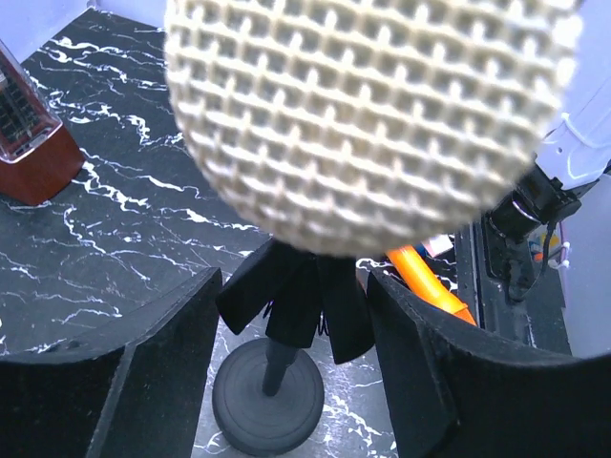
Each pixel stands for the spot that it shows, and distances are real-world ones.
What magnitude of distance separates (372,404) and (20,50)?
2.318 ft

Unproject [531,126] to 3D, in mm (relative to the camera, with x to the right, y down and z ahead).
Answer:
(38, -17, 61)

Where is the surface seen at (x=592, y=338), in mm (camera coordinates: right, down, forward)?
(397, 143, 499)

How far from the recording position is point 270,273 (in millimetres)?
134

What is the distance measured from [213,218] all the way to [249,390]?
8.49 inches

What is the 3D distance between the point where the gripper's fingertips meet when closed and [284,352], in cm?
6.7

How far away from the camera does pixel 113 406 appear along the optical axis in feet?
0.204

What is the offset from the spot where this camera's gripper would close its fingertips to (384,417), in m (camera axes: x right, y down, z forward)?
(0.092, 0.176, 0.239)

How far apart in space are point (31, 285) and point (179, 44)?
16.46 inches

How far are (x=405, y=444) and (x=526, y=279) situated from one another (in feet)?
1.694

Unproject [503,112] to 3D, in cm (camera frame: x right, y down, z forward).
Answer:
(3.4, -2.0, 6.1)

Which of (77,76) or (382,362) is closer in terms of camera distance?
(382,362)

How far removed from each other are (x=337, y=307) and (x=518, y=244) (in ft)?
1.726

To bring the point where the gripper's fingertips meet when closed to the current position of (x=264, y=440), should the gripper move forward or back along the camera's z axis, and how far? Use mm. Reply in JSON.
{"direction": "forward", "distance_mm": 198}

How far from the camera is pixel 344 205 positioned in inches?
2.77

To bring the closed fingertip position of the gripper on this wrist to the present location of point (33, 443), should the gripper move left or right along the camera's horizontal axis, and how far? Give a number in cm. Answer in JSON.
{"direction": "left", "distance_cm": 3.3}

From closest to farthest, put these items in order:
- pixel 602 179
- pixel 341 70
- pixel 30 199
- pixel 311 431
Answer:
pixel 341 70 < pixel 311 431 < pixel 30 199 < pixel 602 179

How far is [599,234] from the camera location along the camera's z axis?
62.3cm

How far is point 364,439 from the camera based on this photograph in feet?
1.220

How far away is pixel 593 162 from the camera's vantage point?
413mm

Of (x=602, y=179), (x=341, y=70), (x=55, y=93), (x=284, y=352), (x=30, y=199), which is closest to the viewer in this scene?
(x=341, y=70)

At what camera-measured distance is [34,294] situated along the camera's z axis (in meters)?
0.384

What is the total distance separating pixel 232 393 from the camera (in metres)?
0.366

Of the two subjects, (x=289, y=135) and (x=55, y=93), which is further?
(x=55, y=93)

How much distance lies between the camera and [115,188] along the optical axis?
1.561 ft

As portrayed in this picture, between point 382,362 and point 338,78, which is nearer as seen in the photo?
point 338,78

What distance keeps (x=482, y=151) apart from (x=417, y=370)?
0.052m
